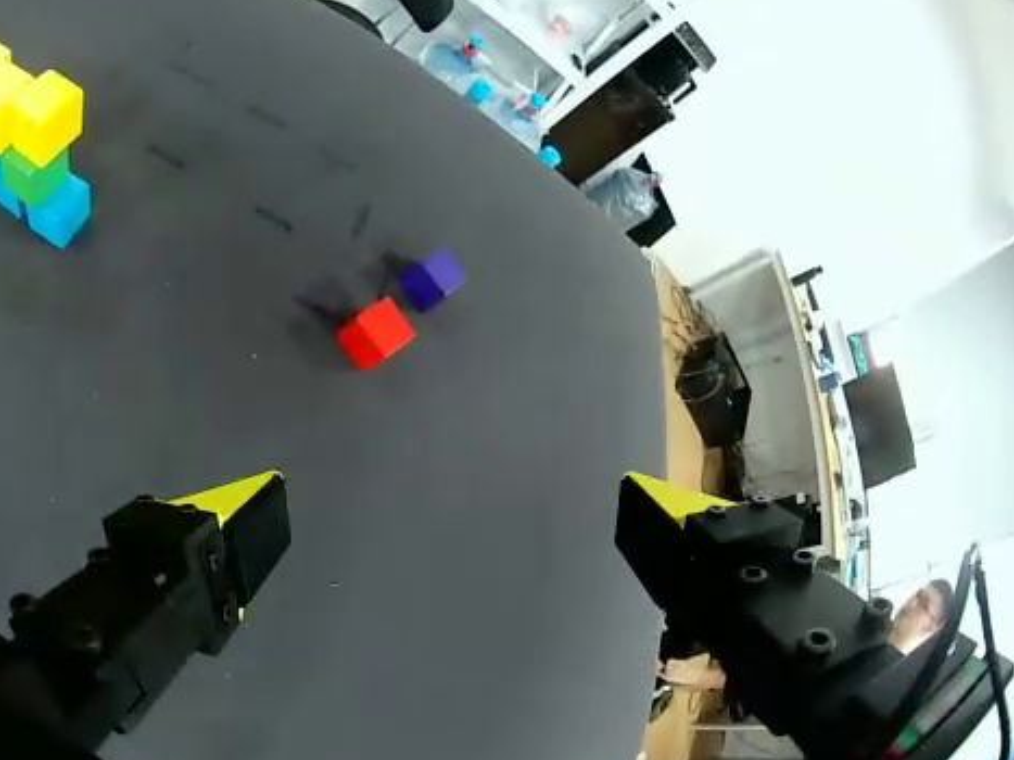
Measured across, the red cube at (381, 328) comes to 4.2 cm.
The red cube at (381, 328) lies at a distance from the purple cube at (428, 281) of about 6.1 cm.
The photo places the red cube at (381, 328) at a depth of 26.6 cm.
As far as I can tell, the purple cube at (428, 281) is 31.2 cm from the camera.
